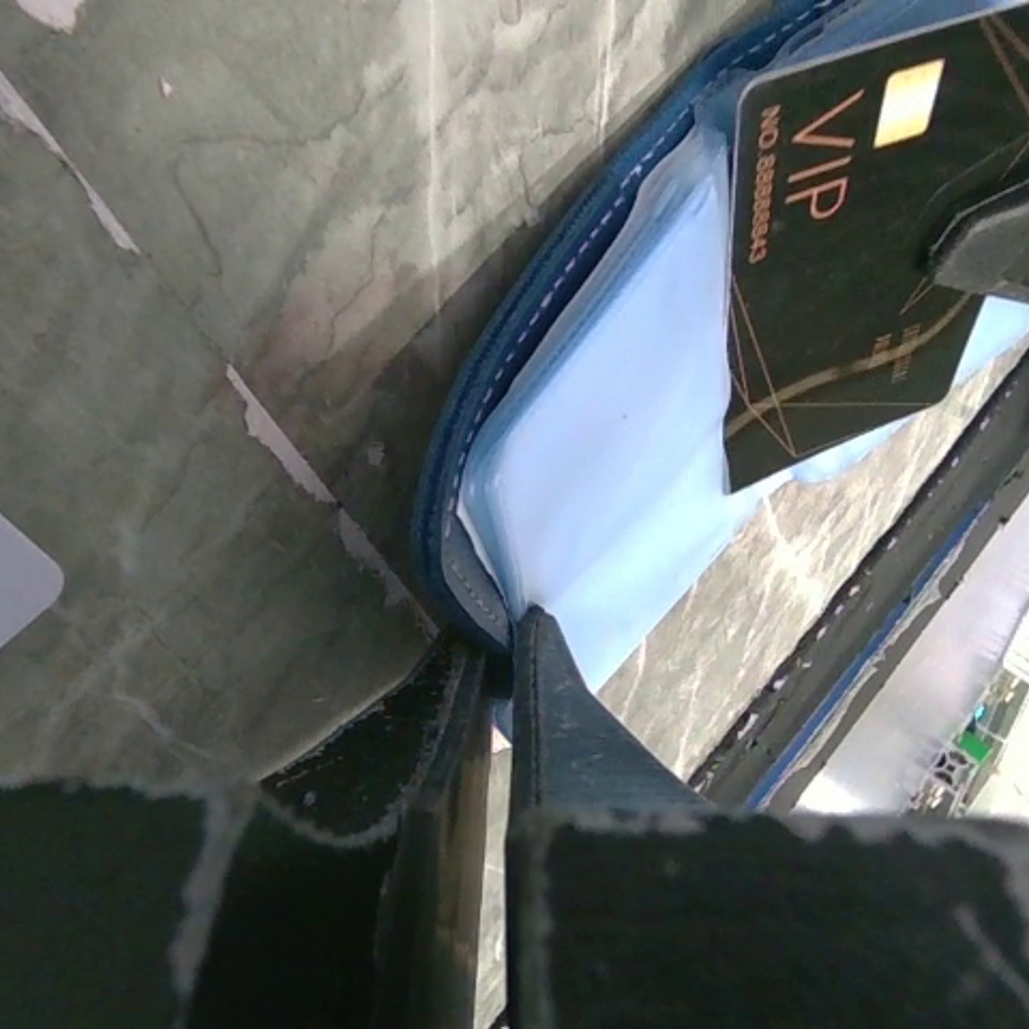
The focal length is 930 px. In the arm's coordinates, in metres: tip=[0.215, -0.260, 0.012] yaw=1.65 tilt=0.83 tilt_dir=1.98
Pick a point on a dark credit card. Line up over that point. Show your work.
Dark credit card: pixel (886, 129)
Spot straight below the gripper: (480, 609)
Offset right in the image ≈ 0.058 m
Offset up in the image ≈ 0.070 m
Image right, in the arm's axes = (cos(yaw), sin(yaw)) = (cos(1.65), sin(1.65)) = (-0.079, 0.997)
Image up, in the arm's axes = (-sin(yaw), cos(yaw)) = (-0.997, -0.079)
Move = offset right * image right + offset up * image up = 0.058 * (-0.079, 0.997) + 0.070 * (-0.997, -0.079) = (-0.074, 0.052) m
New position = tip + move = (0.215, -0.260) + (-0.074, 0.052) = (0.141, -0.208) m
Distance to move = sqrt((-0.074)^2 + 0.052^2) = 0.090 m
Lined up before moving (within 0.02 m)? 0.090 >= 0.02, so no
